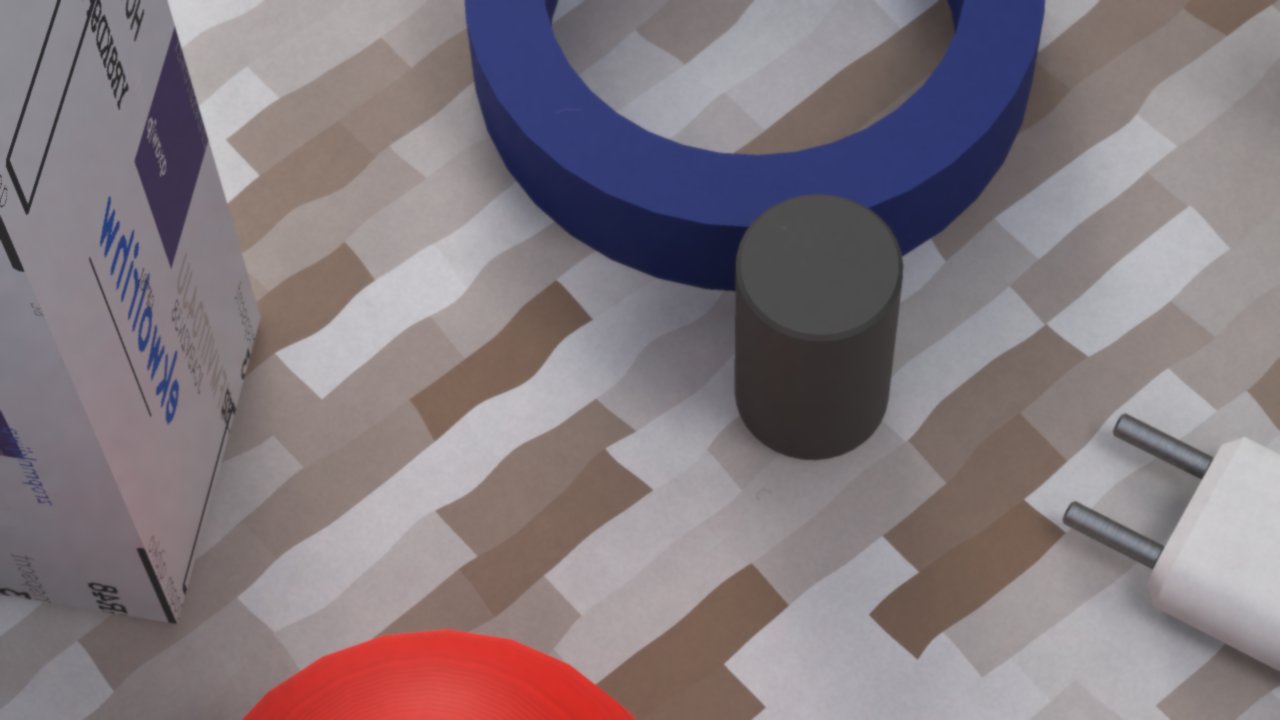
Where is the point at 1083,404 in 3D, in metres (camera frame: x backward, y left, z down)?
(-0.526, -0.078, 0.008)

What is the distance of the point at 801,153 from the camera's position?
0.523m

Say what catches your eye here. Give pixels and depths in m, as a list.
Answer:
- plug (1210, 541): 0.498 m

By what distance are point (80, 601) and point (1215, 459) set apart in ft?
0.635

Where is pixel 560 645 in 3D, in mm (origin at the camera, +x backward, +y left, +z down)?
(-508, 13, 48)

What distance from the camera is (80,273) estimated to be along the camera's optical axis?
42.3 centimetres

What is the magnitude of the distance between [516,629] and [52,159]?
0.465ft

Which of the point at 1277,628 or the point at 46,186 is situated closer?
the point at 46,186

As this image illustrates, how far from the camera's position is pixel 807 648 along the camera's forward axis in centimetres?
50.7

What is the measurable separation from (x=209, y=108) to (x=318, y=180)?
26 millimetres

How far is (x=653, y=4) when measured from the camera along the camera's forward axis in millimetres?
566

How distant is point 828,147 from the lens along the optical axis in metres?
0.523

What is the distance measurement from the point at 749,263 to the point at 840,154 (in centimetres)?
4.4

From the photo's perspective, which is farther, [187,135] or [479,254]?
[479,254]

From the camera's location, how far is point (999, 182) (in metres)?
0.547

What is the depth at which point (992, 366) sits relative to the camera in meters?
0.530

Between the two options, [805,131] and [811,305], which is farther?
[805,131]

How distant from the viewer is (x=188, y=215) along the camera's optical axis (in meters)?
0.477
